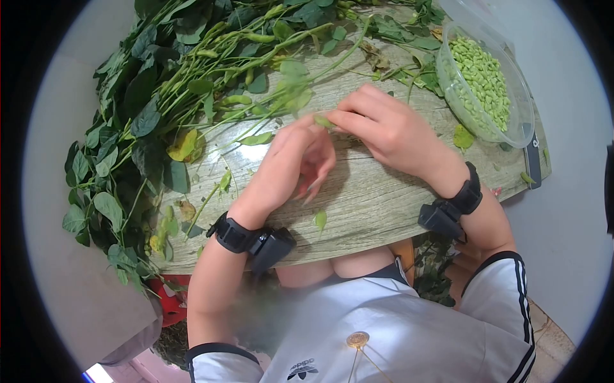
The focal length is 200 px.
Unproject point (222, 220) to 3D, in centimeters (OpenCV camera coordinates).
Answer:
(-11.0, 3.4, 19.9)

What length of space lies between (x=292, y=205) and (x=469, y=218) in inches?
9.68

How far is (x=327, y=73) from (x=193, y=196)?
28.3 centimetres

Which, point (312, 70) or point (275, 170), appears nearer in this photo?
point (275, 170)

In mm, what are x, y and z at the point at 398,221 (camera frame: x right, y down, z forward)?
(108, 43, 255)

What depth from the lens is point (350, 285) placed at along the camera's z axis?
1.308 ft

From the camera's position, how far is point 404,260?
22.27 inches

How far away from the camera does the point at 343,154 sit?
257mm

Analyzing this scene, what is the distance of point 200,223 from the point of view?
26.6cm

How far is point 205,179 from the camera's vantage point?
0.869ft

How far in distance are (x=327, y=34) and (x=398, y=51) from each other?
12.2cm

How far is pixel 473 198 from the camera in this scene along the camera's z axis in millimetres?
189

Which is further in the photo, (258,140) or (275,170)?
(258,140)

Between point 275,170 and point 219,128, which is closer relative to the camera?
point 275,170

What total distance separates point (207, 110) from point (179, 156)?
3.58 inches

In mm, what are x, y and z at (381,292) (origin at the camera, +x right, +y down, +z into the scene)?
(136, 227, 379)

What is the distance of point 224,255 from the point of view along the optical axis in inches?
8.31

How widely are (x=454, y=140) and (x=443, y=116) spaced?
43mm

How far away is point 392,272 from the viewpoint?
1.511 ft

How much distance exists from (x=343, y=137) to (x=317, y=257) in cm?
16.7

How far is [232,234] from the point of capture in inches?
7.79
